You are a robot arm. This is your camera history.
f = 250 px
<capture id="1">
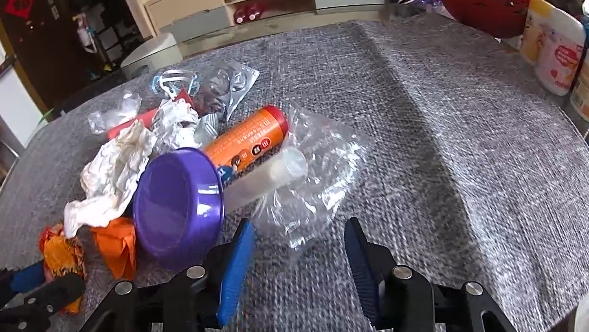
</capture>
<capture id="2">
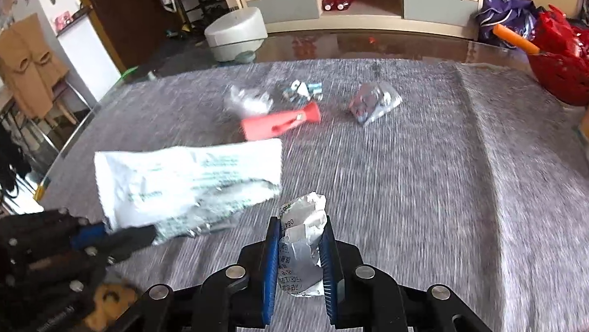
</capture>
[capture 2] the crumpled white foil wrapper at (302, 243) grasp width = 1.6 cm
